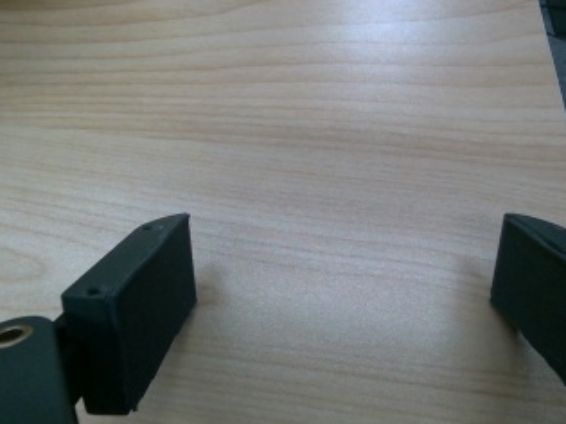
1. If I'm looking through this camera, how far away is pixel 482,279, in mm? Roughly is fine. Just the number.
105
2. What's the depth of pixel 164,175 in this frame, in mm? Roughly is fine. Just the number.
126
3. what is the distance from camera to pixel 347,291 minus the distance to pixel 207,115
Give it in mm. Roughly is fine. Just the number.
-31
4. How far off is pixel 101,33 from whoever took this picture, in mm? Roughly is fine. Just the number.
159
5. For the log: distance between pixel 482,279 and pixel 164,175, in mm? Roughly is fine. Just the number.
100
